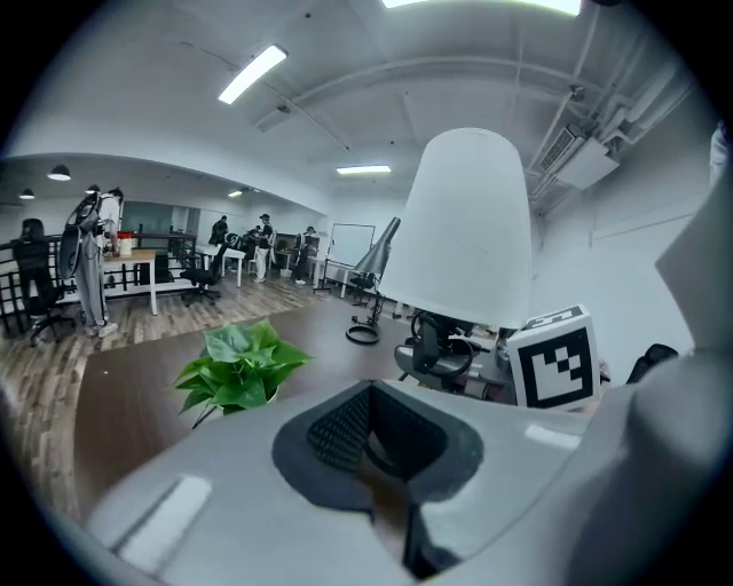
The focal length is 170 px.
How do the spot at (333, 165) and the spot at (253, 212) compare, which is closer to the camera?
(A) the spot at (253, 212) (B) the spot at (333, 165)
B
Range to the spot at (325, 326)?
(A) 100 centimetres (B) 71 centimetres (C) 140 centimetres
B
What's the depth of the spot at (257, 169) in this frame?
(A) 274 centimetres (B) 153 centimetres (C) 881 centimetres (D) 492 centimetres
A
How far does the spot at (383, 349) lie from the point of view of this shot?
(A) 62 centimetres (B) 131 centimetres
A
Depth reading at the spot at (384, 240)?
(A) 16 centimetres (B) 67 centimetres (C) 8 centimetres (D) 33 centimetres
B
